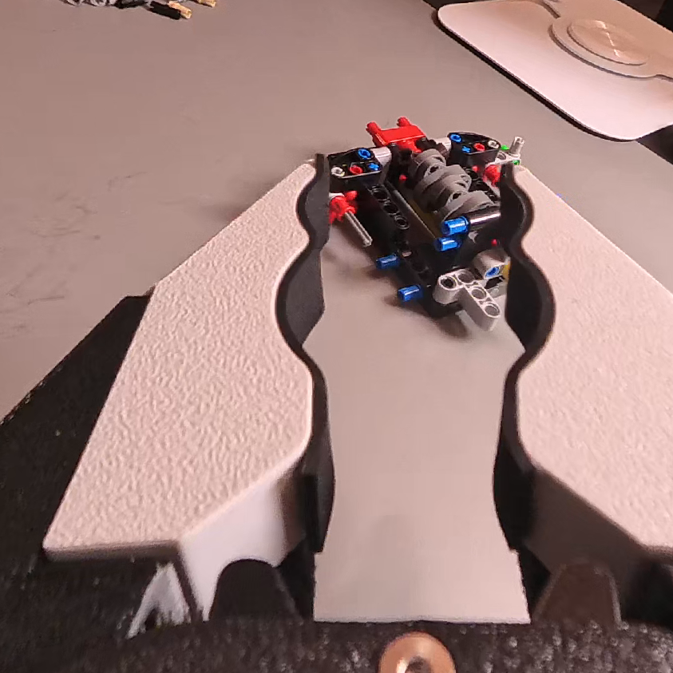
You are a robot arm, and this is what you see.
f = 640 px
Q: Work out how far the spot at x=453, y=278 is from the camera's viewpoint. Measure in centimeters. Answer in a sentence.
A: The camera sees the spot at x=453, y=278 at a depth of 23 cm.
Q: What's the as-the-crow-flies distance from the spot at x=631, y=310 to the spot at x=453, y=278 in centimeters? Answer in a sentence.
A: Taking depth into account, the spot at x=631, y=310 and the spot at x=453, y=278 are 14 cm apart.
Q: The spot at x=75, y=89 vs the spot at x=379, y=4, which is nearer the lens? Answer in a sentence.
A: Between the spot at x=75, y=89 and the spot at x=379, y=4, the lens is nearest to the spot at x=75, y=89.
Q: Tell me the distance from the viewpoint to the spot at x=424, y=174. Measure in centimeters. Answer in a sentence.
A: Looking through the camera, the spot at x=424, y=174 is about 24 cm away.
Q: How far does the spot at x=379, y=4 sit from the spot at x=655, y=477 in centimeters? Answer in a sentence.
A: Going straight from the spot at x=655, y=477 to the spot at x=379, y=4 covers 41 cm.
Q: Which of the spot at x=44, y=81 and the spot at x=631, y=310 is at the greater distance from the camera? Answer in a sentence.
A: Checking the spot at x=44, y=81 against the spot at x=631, y=310, the farther from the camera turns out to be the spot at x=44, y=81.
